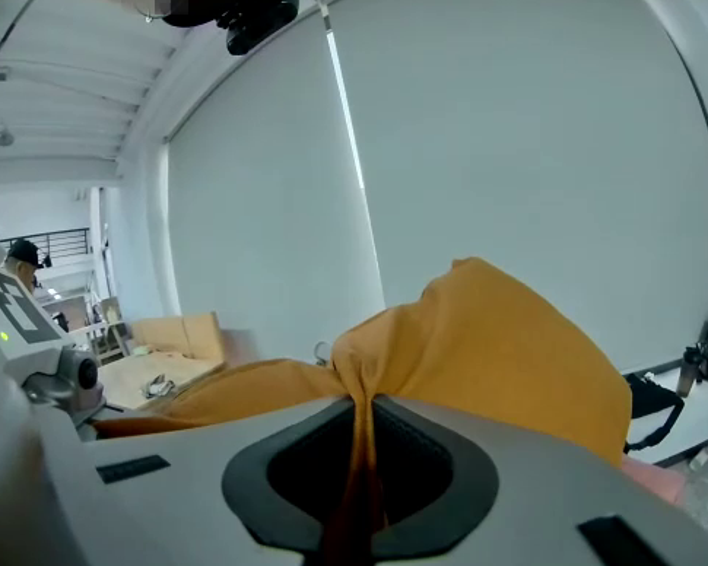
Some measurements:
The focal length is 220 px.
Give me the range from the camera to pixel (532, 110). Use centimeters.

approximately 48.5 cm

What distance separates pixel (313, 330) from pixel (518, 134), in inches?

approximately 45.9 in

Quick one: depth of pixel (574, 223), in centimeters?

approximately 50.5 cm

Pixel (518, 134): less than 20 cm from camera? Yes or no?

no

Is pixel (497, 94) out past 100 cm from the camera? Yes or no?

no

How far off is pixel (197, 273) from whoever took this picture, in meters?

approximately 1.368 m

